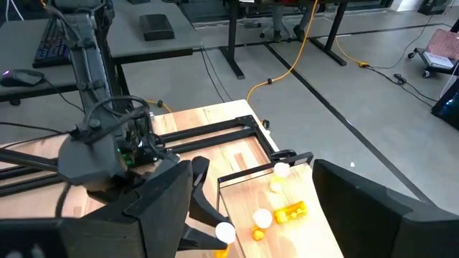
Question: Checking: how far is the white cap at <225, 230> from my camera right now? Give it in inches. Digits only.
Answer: 12.3

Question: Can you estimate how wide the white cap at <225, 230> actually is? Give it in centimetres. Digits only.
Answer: 2.7

